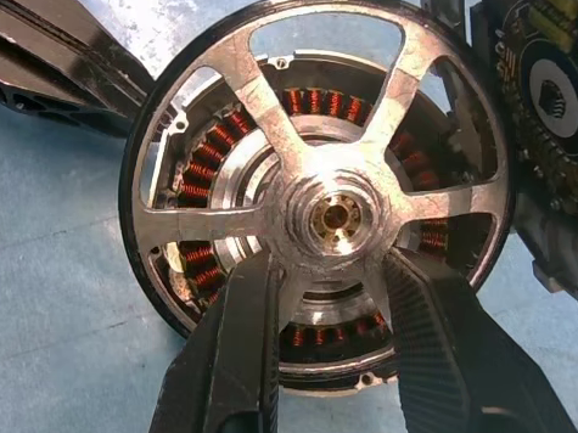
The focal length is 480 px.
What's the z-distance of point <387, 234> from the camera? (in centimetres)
9.7 centimeters
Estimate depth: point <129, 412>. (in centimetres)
14.4 centimeters
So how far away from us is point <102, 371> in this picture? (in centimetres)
14.4 centimeters
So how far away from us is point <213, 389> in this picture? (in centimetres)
6.1 centimeters
